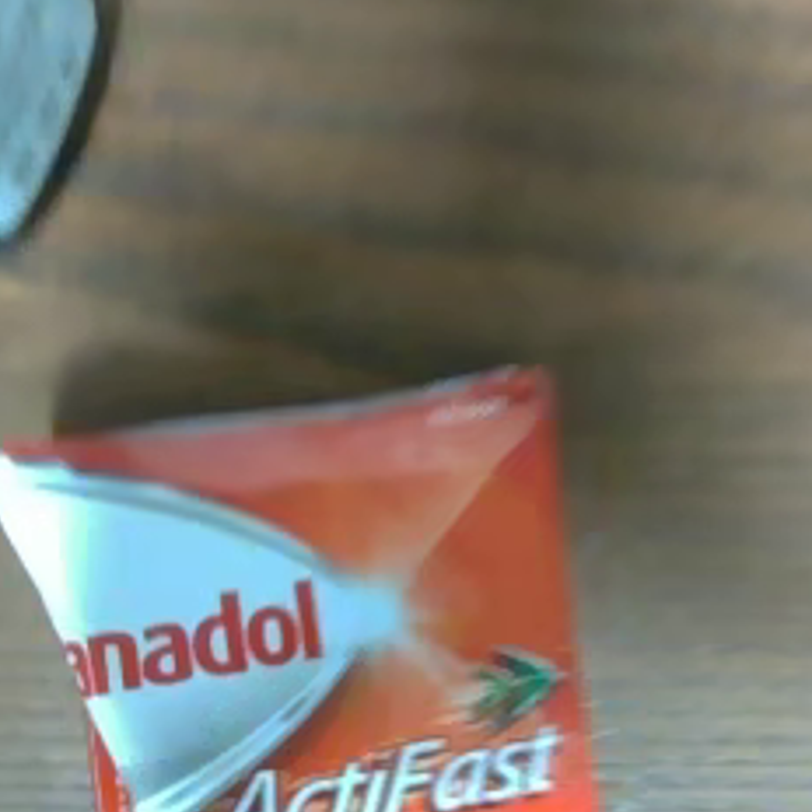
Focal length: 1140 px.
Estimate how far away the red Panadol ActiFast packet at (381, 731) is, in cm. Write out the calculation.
Actual size ≈ 5.6 cm
Edges: (96, 771), (585, 703)
Apparent size = √((585 - 96)² + (771 - 703)²) = 494 px
Distance from the camera = focal length · actual size / apparent size = 1140 · 5.6 / 494 = 12.9 cm
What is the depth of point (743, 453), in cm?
16.8
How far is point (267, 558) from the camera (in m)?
0.129
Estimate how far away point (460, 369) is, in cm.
16.8
